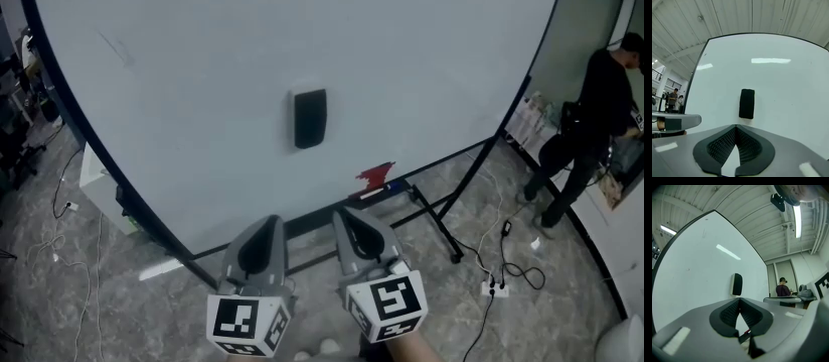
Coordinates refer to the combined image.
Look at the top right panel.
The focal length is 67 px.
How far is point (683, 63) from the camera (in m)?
2.106
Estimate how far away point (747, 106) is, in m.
0.237
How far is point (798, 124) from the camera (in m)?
0.207
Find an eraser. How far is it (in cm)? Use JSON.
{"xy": [747, 103], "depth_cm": 23.9}
